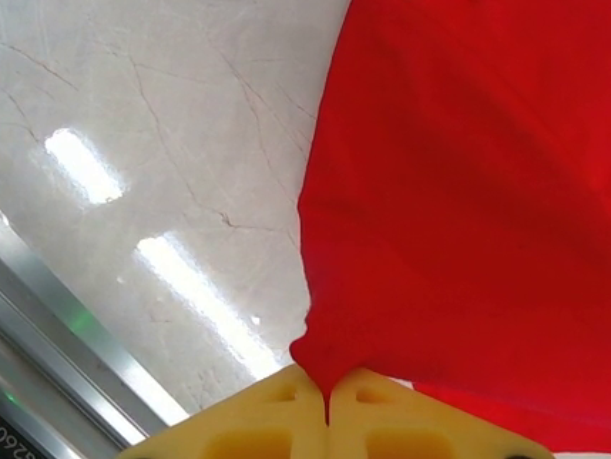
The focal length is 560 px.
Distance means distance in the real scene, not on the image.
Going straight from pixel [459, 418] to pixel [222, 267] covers 12 cm.
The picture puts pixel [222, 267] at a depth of 18 cm.
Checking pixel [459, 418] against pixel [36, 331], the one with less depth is pixel [459, 418].
